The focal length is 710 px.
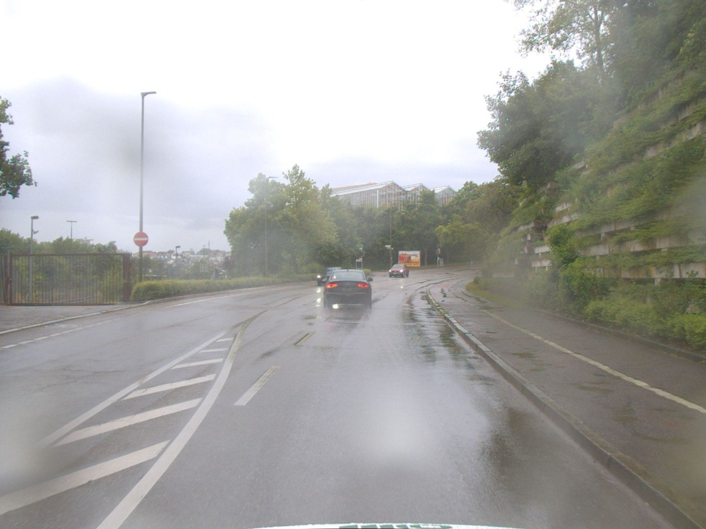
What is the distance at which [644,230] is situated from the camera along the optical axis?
15437 millimetres

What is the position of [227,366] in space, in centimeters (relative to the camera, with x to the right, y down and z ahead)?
(-178, 138, 1009)

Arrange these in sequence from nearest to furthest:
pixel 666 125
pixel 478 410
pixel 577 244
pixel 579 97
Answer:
pixel 478 410, pixel 666 125, pixel 577 244, pixel 579 97

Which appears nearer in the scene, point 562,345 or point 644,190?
point 562,345

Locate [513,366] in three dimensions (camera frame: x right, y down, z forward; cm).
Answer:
(221, 135, 979)

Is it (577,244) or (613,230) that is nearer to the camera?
(613,230)

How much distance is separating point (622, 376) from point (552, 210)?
77.4 feet

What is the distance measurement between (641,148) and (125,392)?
48.3 feet

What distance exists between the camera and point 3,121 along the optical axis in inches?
843

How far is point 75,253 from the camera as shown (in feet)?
101

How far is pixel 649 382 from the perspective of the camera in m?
8.33

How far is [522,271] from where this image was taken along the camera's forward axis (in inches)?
1286

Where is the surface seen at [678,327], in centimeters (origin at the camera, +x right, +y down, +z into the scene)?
(526, 98, 1148)

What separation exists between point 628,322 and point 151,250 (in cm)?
2097

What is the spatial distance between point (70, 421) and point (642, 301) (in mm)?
11515

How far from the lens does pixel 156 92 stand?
98.0 feet

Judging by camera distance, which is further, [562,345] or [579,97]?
[579,97]

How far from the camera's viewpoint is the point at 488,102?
116ft

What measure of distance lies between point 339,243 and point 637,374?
6711 cm

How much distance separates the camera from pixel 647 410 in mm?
6762

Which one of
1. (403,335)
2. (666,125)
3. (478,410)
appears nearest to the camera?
(478,410)

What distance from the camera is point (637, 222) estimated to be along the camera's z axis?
1633cm

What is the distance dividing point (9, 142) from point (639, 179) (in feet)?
52.7
